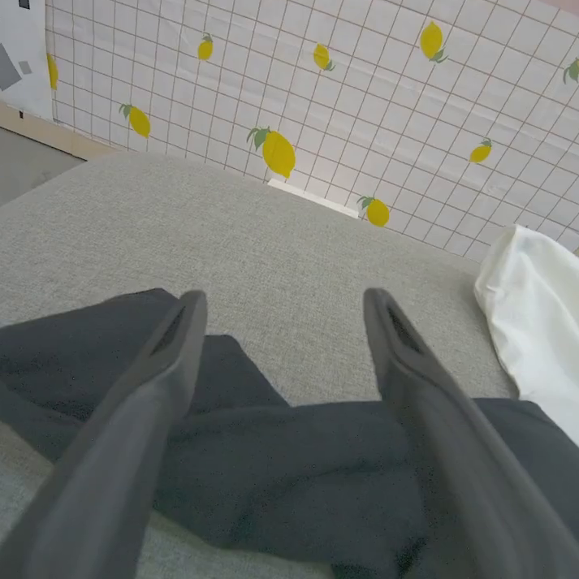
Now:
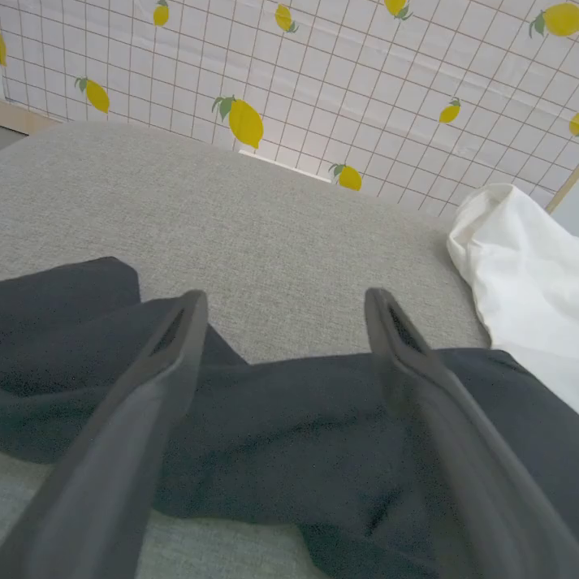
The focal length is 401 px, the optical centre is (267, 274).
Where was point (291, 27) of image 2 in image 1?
[328, 65]
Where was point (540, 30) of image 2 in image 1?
[574, 77]
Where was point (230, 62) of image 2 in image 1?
[267, 96]
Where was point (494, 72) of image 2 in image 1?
[526, 115]
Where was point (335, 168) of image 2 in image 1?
[364, 200]
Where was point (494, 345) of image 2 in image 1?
[522, 395]
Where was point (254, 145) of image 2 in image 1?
[285, 175]
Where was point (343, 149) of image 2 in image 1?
[373, 182]
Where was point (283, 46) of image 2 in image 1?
[320, 83]
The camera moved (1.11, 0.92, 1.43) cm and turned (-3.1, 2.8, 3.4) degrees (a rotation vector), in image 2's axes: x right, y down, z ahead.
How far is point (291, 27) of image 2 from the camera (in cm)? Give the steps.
In image 1: (328, 65)
Lens distortion: small
With the camera's turn undone = (328, 65) rotated by (3.1, -2.8, -3.4) degrees = (296, 35)
Parallax in y = 35 − 27 = 8 px, too small to triangulate
Depth ≈ 73.9 cm
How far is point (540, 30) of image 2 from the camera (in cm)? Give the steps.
In image 1: (574, 77)
Lens distortion: too large to triangulate
Depth ≈ 66.9 cm
